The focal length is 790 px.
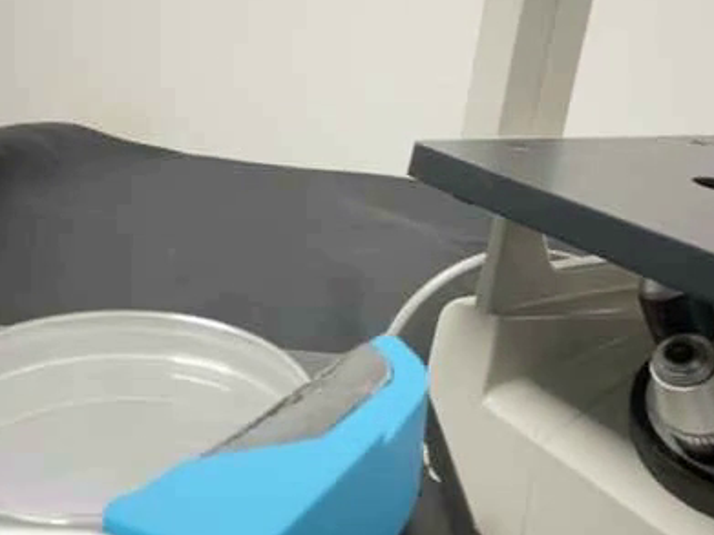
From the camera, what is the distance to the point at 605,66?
80.5 cm

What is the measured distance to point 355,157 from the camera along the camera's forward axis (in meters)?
0.826

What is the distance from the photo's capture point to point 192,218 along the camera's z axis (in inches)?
24.85

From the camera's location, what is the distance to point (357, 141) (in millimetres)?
821

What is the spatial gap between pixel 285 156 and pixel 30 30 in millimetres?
295

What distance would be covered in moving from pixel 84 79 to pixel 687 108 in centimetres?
61.4

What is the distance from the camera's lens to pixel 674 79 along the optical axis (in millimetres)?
772

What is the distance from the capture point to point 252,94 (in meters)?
0.825

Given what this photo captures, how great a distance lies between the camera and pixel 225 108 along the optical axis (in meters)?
0.835

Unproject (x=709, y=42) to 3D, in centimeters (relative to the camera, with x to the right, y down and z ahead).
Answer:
(33.0, -21.0, 74.9)

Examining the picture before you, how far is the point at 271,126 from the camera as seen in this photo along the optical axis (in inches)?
32.77

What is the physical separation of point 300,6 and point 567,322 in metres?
0.585

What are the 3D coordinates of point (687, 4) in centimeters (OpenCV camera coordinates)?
(30.8, -24.5, 74.7)
